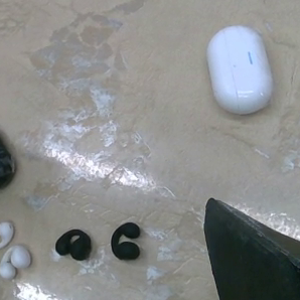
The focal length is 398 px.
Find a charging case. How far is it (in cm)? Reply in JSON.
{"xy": [239, 68], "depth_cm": 27.0}
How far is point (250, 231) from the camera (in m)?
0.11
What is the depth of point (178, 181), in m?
0.29
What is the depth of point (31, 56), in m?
0.37
